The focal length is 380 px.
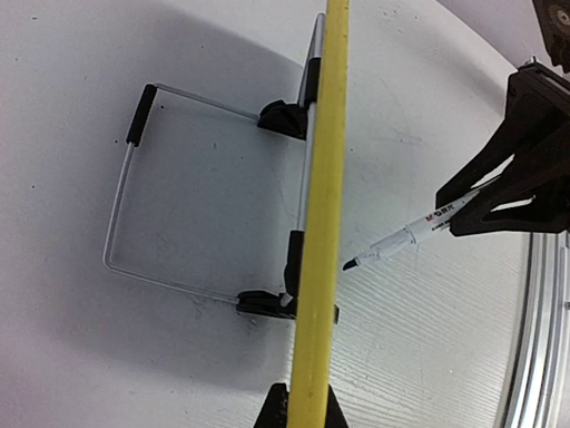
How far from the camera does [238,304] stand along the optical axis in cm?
26.1

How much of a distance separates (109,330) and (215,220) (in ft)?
0.36

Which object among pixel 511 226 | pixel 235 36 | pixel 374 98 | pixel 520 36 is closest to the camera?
pixel 511 226

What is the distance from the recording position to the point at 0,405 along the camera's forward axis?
0.591ft

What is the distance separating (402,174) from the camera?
1.195 feet

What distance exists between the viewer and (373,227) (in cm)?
32.9

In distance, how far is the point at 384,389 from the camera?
27.9cm

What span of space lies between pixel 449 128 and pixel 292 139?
21.5 cm

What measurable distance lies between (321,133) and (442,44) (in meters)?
0.54

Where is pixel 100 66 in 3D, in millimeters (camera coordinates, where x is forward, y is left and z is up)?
(289, 163, 127)

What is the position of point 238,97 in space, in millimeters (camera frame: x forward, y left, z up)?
(327, 42, 104)

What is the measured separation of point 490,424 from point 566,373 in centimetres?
15.4

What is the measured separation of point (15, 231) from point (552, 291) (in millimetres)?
552

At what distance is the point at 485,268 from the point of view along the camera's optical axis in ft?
1.20

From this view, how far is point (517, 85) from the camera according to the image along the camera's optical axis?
18.0 cm

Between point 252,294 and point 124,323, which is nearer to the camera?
point 124,323

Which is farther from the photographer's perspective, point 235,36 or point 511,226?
point 235,36

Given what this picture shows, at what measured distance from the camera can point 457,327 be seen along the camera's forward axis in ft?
1.06

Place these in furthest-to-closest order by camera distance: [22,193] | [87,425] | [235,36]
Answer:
[235,36]
[22,193]
[87,425]

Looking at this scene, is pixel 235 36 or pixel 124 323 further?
pixel 235 36

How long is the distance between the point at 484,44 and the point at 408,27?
0.20 meters

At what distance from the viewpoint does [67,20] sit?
0.29m

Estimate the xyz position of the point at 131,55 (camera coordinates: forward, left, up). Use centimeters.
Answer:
(30.3, 14.0, 14.1)
